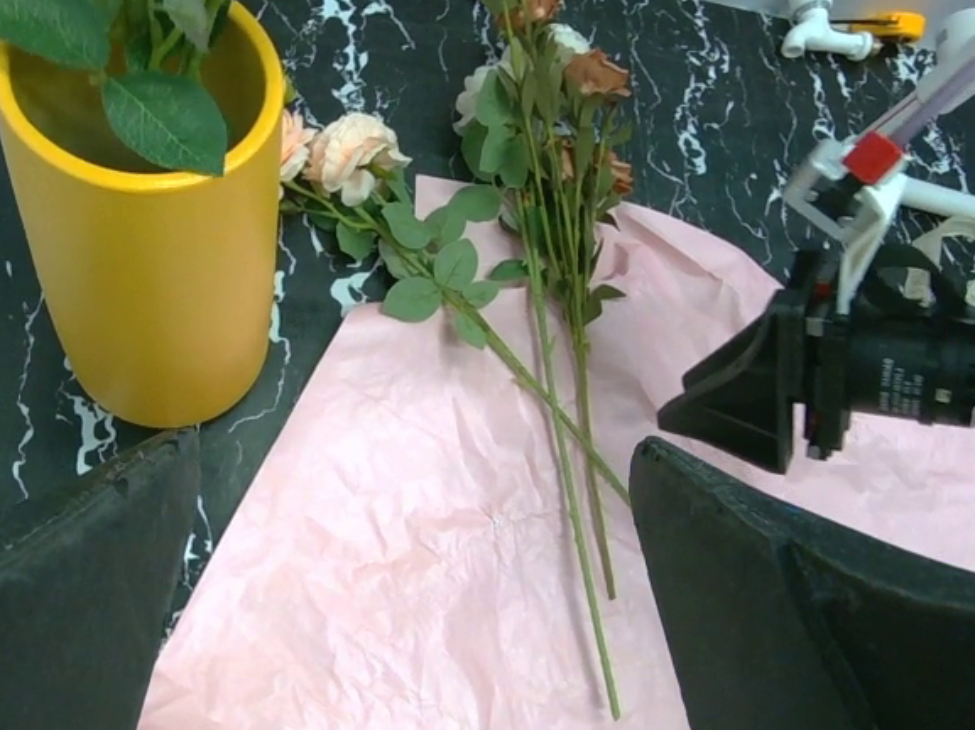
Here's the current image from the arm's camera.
If this photo were printed on thin paper and viewed from the printed side, on which side would the green leaf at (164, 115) be: left or right? left
Picture a shutter sliding up over the image from the bottom. Which gets covered first: the yellow vase or the green leaf? the yellow vase
